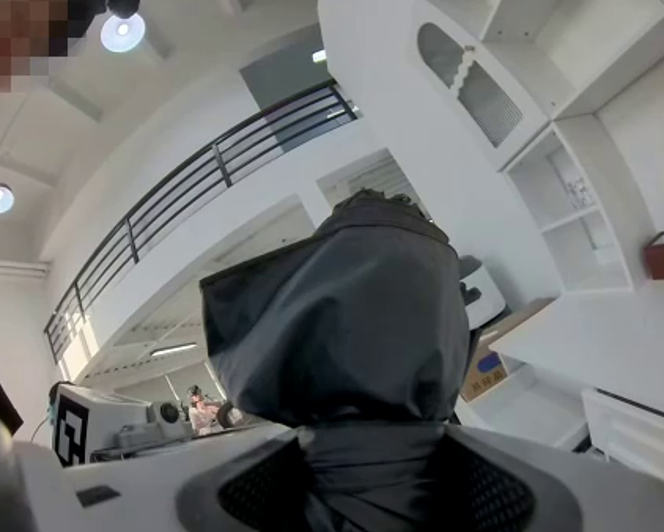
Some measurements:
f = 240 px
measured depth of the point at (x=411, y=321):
8.6 centimetres.
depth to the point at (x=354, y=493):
6.3 centimetres.
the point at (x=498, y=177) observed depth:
102.2 centimetres.
